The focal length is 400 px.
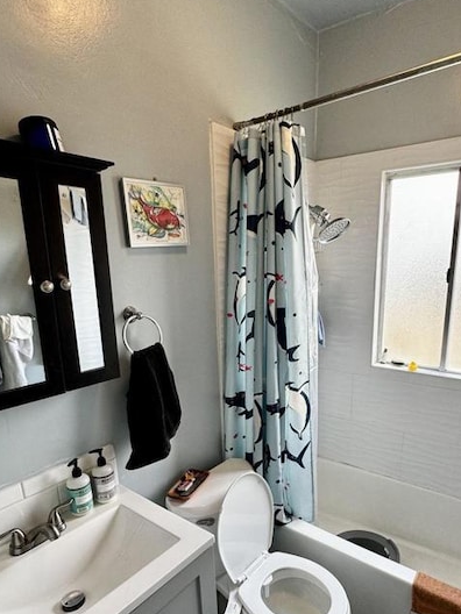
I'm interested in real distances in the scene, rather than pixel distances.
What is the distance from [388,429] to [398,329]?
577 millimetres

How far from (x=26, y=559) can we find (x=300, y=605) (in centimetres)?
108

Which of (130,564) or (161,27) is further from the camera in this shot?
(161,27)

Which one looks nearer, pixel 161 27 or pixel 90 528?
pixel 90 528

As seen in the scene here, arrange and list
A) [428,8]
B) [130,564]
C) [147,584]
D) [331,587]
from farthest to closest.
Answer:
1. [428,8]
2. [331,587]
3. [130,564]
4. [147,584]

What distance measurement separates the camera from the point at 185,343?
166cm

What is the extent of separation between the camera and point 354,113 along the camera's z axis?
7.12ft

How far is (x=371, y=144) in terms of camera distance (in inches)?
83.6

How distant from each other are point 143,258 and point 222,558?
3.73ft

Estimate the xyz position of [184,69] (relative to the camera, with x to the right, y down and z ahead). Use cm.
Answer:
(-16, -85, 161)

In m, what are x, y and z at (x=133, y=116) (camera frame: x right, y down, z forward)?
(-0.31, -0.62, 1.46)

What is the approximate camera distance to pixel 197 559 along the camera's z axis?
107 centimetres

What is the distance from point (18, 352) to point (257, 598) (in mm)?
1182

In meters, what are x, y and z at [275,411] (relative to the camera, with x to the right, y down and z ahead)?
(0.21, 0.49, 1.78)

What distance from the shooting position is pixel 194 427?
170cm

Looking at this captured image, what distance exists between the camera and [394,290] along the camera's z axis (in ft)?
7.14

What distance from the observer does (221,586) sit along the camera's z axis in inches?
56.3

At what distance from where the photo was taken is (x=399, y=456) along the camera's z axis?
2.12 meters

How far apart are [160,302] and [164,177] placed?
456mm

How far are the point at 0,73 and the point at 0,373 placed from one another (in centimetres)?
78

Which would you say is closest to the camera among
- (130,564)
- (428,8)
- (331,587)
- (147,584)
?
(147,584)

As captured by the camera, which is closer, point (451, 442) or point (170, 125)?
point (170, 125)

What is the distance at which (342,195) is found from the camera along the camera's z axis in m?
2.25
